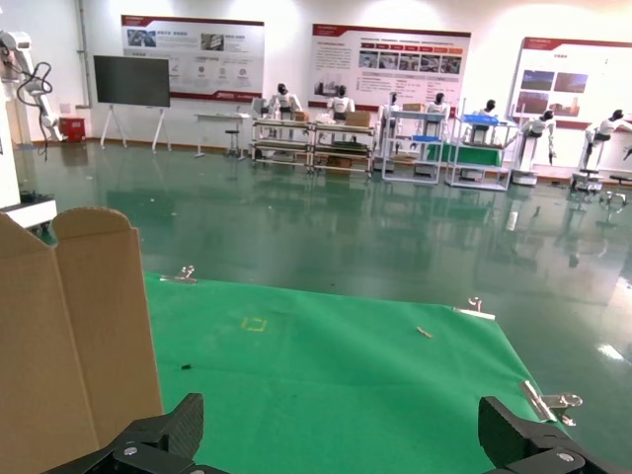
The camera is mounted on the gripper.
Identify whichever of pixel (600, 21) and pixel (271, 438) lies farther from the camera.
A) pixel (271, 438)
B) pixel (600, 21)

B

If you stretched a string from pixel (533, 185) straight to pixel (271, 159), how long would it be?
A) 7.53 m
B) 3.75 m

B

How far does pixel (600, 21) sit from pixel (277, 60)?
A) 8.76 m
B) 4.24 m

B

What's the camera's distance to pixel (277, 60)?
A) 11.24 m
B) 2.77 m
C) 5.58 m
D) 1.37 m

C

